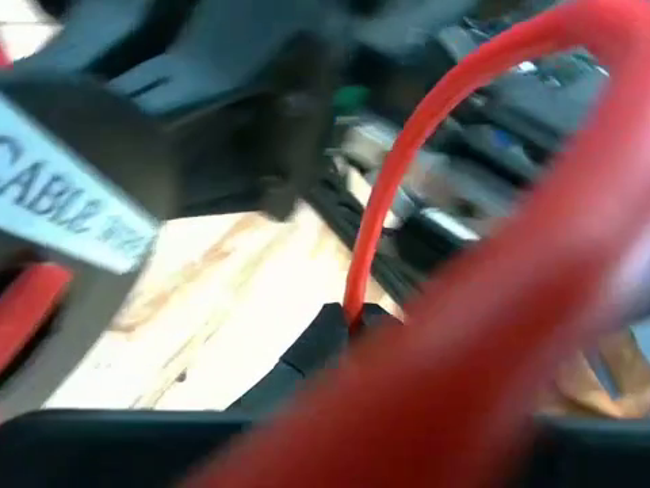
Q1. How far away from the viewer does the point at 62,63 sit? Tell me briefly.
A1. 3.1 inches, roughly.

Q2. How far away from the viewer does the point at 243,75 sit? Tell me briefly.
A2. 3.3 inches, roughly.

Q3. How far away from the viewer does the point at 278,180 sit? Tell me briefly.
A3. 4.4 inches, roughly.

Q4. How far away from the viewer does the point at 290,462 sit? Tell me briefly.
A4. 1.4 inches, roughly.

